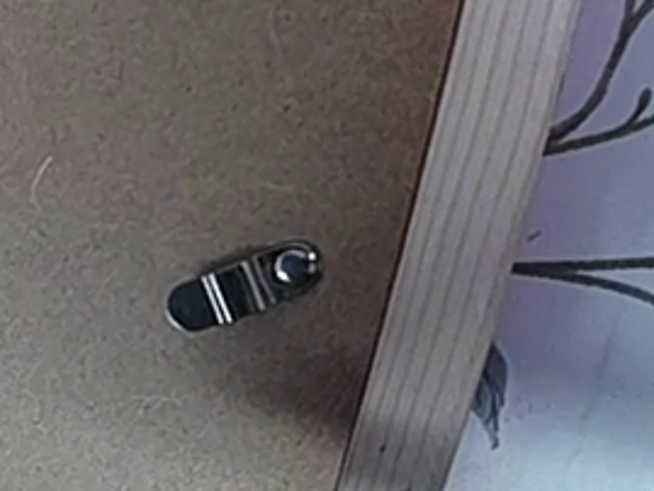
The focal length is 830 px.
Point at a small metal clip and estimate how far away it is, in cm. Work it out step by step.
Pixel: (239, 288)
Edges: (169, 314), (320, 259)
Size in the image = √((320 − 169)² + (314 − 259)²) = 161 px
Physical size ≈ 2.5 cm
Depth = focal length × physical size ÷ size in the image = 830 × 2.5 ÷ 161 = 12.9 cm
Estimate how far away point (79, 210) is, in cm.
12.8
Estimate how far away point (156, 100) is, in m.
0.124
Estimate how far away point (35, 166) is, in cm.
13.0
